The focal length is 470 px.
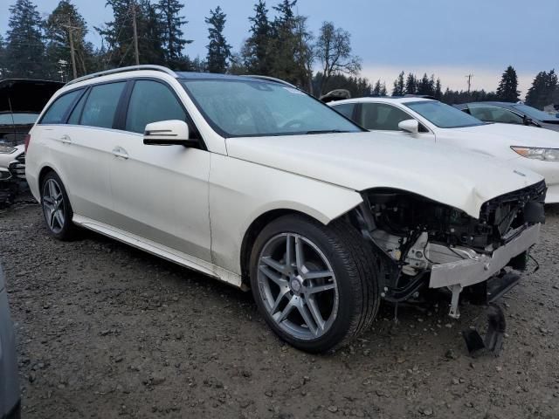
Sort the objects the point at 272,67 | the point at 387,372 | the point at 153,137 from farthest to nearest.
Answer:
the point at 272,67
the point at 153,137
the point at 387,372

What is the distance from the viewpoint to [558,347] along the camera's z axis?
113 inches

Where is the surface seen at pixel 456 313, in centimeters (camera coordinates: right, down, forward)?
(95, 56, 252)

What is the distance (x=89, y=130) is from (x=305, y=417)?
3246 mm

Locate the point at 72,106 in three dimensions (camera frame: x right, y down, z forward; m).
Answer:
(-2.09, -1.04, 4.73)

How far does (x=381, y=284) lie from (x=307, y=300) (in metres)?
0.43

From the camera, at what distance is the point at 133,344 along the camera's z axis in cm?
287

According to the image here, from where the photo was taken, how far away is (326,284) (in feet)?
8.59

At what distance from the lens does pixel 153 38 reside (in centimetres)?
6425

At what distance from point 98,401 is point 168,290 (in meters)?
1.36

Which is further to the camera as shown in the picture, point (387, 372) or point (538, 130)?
point (538, 130)

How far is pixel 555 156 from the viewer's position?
5.65 meters

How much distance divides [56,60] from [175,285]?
67.0 m

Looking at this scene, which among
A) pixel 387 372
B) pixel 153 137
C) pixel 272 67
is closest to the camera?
pixel 387 372

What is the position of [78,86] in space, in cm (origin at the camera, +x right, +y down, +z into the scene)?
(-208, -127, 483)

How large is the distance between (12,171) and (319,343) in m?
6.33

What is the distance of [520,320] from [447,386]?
1052 millimetres

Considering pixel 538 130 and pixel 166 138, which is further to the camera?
pixel 538 130

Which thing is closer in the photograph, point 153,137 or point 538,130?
point 153,137

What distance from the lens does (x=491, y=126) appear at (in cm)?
666

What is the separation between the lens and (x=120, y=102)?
4.05 metres

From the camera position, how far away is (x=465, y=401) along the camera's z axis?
2371 mm

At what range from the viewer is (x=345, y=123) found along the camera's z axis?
399cm
